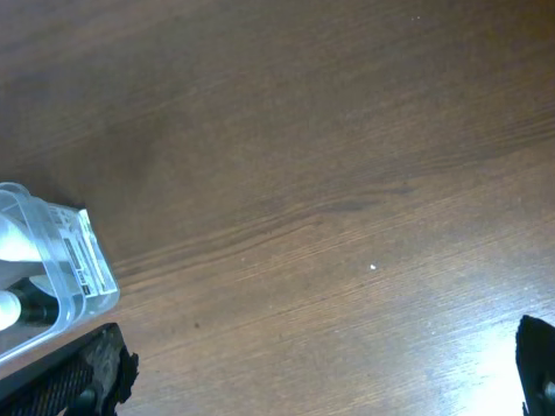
how far away is point (362, 350) from the camera in this shot
I need it in centimeters.
37.2cm
How far off is point (454, 344) from point (384, 390)? I need it in centimeters.
8.3cm
Any idea how far point (46, 317) is from point (231, 355)? I need it in centimeters.
16.9cm
How far is point (362, 350) to point (156, 228)? I need it in centimeters.
24.6cm
Depth reading at point (156, 228)? I need it in centimeters.
41.0cm
Would you say point (231, 355) sits under 20cm away from the camera?
no
Give me the depth of point (46, 317). I need it in centimeters.
34.0cm
